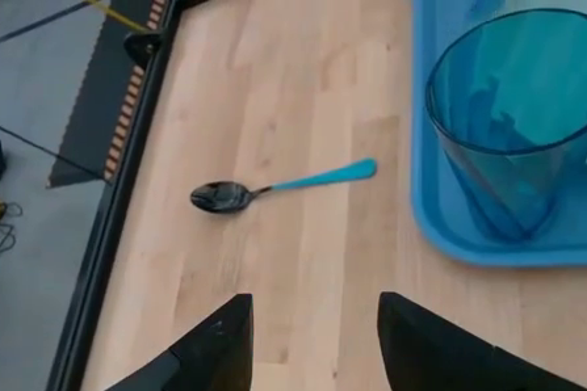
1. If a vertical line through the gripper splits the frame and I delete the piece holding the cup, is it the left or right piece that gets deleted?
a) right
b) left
a) right
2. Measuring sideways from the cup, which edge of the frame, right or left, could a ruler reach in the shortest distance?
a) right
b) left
a) right
